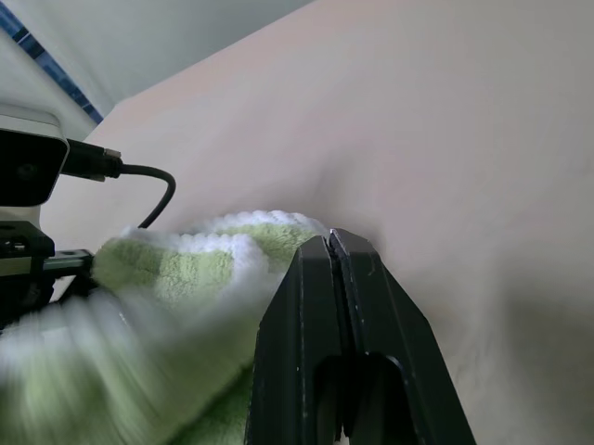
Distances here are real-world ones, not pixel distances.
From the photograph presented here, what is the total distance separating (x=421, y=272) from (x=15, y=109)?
182 millimetres

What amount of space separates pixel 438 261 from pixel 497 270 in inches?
0.84

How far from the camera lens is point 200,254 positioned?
0.160 meters

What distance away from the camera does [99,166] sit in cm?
18.7

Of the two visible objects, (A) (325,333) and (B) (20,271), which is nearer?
(A) (325,333)

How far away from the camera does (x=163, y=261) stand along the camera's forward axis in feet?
0.546

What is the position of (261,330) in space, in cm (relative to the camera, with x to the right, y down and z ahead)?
(-0.6, 2.0, 6.5)

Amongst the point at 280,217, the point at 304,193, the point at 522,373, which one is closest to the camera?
the point at 522,373

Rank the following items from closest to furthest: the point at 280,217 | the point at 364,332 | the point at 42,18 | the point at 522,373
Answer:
the point at 364,332 < the point at 522,373 < the point at 280,217 < the point at 42,18

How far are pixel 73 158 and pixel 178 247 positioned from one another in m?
0.070

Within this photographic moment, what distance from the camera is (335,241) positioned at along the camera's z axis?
0.087 meters

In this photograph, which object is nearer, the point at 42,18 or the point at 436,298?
the point at 436,298

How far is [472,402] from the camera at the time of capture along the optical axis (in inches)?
4.30

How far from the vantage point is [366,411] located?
0.061 m

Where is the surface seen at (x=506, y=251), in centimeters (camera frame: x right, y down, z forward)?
(7.8, 1.2, 13.4)

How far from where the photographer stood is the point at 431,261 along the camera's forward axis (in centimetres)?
14.7

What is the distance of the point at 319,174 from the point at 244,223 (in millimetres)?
75

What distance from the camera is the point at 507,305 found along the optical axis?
0.122 meters

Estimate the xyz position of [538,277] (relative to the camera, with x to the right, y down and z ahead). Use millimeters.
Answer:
(83, 19, 123)

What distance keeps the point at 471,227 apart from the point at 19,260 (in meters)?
0.196

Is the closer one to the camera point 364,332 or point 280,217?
point 364,332

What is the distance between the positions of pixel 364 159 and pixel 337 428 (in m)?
0.174

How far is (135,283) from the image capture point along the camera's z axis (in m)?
0.159
